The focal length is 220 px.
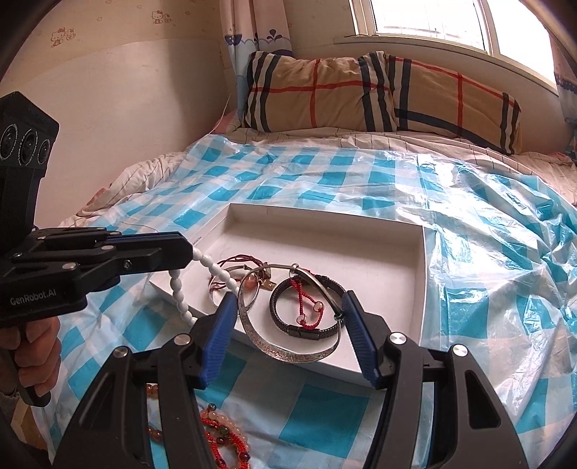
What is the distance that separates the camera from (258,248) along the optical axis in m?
0.301

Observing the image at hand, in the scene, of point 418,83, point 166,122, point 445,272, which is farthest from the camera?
point 166,122

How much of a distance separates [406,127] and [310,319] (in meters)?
0.770

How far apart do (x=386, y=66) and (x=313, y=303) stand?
0.897 metres

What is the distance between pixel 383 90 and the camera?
2.049 feet

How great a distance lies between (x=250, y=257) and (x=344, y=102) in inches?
27.66

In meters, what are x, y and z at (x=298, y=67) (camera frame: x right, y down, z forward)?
(0.035, -0.708, 0.693)

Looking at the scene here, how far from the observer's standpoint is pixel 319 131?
744 mm

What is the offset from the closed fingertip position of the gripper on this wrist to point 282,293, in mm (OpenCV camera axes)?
(-8, 17, 103)

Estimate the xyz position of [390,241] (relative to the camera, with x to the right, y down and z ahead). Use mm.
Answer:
(124, -2, 253)

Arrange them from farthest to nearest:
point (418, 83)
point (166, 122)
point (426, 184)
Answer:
1. point (166, 122)
2. point (418, 83)
3. point (426, 184)

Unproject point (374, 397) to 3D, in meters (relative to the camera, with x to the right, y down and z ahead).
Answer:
(0.066, 0.121, 0.133)

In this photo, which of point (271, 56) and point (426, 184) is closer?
point (426, 184)

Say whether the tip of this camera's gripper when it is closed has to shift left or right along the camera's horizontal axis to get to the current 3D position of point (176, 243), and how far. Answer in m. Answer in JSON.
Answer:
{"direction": "left", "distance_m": 0.063}

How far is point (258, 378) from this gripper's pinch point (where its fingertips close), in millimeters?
95

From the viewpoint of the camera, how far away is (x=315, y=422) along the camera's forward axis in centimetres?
12.8

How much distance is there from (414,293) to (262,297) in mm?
163

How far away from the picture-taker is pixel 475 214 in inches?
10.94

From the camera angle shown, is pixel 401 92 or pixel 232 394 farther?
pixel 401 92

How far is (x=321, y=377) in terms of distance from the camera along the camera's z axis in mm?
159

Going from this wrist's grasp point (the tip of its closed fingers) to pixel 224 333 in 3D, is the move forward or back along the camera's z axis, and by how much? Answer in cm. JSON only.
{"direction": "back", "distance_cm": 3.7}

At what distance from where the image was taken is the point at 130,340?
198 mm

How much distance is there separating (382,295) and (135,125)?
1.015 meters

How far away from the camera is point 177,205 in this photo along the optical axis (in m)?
0.442

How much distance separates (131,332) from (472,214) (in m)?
0.534

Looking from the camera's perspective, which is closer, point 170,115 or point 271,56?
point 271,56

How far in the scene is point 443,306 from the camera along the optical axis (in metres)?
0.161
